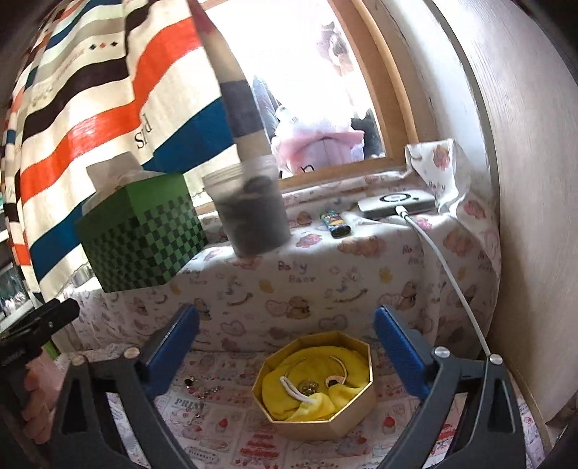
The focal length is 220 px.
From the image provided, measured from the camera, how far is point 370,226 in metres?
0.222

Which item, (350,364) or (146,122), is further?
(146,122)

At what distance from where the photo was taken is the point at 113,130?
282mm

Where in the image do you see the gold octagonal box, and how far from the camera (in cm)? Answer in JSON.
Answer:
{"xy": [318, 419], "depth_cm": 14.0}

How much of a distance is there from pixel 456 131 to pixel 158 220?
1.353 ft

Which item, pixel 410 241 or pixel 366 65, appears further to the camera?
pixel 366 65

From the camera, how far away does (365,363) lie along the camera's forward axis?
0.631 feet

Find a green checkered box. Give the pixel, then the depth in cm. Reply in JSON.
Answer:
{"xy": [141, 238], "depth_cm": 22.3}

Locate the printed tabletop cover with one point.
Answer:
(224,433)

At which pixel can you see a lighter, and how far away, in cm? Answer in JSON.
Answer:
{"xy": [336, 222], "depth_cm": 24.9}

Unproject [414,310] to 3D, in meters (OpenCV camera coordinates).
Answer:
(0.156, 0.083, 0.232)

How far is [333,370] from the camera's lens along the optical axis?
0.206 metres

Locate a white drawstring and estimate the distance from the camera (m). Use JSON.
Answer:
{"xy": [291, 388], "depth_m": 0.166}

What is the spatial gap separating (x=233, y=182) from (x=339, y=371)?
0.228 meters

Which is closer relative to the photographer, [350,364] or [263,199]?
[350,364]

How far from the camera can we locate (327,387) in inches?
7.55

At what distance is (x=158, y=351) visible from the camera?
0.064 m

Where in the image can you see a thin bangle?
(340, 364)

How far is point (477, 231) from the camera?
16.7 cm

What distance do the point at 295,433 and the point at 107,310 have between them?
16.78 inches

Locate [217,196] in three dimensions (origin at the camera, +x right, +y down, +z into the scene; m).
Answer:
(-0.077, -0.052, 0.231)

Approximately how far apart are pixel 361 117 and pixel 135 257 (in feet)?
1.420
